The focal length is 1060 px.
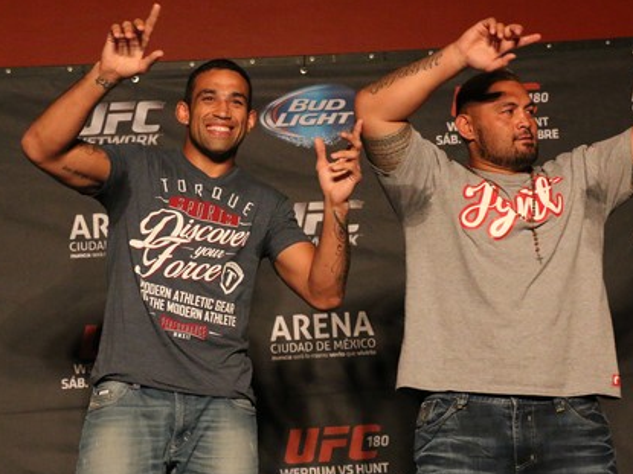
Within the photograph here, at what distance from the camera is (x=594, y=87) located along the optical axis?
11.9 feet

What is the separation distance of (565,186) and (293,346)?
3.98 feet

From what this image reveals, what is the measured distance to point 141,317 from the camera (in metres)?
2.42

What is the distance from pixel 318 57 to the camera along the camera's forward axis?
3.58 m

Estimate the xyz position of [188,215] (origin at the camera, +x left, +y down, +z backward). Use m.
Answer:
(0.31, -0.05, -2.54)

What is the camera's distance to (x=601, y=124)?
361cm

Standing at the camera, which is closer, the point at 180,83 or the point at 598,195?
the point at 598,195

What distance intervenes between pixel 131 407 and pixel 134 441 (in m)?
0.07

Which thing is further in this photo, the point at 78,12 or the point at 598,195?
the point at 78,12

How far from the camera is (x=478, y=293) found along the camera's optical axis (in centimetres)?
240

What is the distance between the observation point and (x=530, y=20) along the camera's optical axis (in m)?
3.72

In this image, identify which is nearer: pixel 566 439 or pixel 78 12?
pixel 566 439

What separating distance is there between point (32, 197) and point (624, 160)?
190cm

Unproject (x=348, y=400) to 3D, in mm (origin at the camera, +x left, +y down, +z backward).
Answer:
(-103, 526, -3431)

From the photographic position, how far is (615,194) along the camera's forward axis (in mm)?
2581

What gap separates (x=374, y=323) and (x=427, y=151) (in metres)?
1.09

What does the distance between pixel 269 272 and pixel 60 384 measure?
0.76 metres

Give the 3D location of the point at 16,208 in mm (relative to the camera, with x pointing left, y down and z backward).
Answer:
(979, -94, -3448)

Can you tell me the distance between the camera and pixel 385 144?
242 centimetres

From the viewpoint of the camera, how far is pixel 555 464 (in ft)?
7.55

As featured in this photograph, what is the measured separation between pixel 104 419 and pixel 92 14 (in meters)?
1.73
